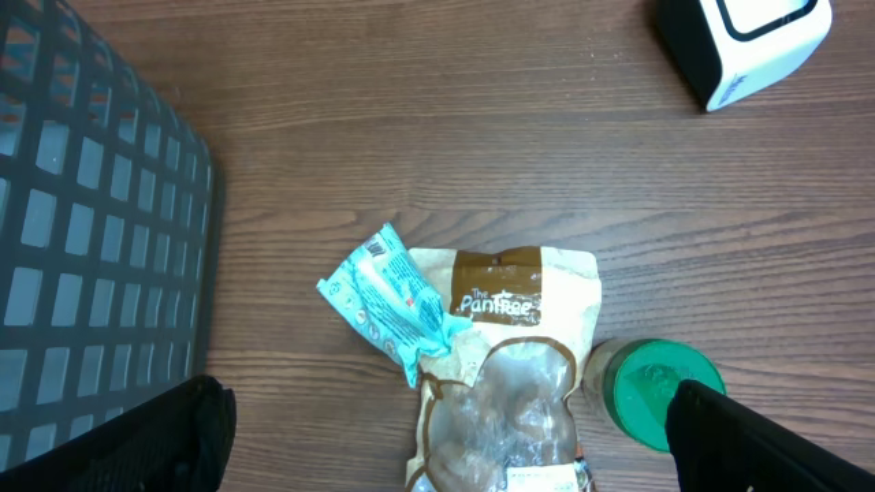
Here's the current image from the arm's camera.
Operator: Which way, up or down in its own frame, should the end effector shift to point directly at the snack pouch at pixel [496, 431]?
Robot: down
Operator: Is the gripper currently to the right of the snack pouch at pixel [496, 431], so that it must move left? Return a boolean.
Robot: false
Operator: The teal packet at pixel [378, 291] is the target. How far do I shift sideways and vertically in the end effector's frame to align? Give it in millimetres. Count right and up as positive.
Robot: [-45, -105]
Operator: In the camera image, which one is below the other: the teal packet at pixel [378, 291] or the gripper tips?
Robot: the gripper tips
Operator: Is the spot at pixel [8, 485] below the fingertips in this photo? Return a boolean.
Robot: true
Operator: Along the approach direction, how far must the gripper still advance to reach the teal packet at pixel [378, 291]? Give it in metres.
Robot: 0.215
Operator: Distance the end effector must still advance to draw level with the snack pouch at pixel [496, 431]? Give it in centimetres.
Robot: 15.3
